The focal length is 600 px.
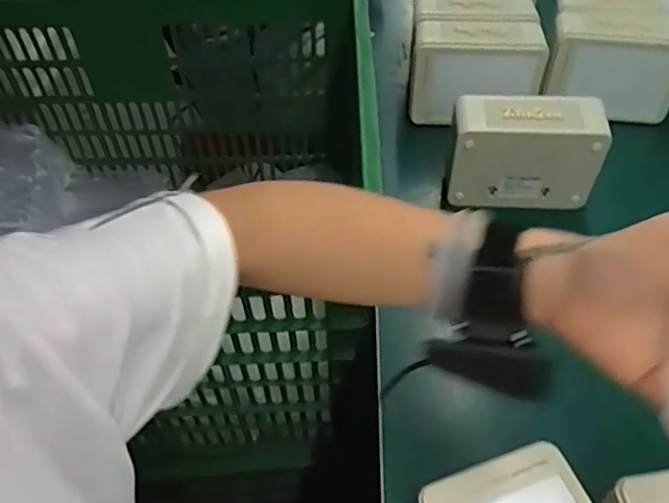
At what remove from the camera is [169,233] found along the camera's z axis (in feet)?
1.04

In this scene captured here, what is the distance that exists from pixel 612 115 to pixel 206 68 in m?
0.59

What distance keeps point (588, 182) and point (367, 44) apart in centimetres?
30.9

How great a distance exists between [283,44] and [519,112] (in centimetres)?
53.2

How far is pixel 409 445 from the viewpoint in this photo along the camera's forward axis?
1.506 feet

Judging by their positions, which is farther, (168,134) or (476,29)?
(168,134)

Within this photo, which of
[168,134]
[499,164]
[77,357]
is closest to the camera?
[77,357]

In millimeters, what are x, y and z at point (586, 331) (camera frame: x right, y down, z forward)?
(132, 42, 314)

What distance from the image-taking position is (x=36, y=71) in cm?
86.1

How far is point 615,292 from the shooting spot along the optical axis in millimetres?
299

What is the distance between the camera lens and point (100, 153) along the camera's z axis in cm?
96.4

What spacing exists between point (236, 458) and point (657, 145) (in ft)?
2.13

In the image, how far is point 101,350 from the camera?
0.893ft

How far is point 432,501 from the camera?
0.39m

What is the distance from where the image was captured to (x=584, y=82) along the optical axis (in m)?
0.64

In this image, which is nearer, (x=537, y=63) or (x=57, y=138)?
(x=537, y=63)

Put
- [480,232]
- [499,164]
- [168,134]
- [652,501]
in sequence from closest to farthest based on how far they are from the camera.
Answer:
[480,232], [652,501], [499,164], [168,134]

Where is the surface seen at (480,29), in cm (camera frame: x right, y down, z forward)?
(15.6, -23.7, 64.2)

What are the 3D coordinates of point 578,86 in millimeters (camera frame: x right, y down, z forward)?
(262, -177, 644)

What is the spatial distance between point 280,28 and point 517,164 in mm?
516

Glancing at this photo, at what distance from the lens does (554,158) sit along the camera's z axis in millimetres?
555

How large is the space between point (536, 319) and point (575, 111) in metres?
0.28
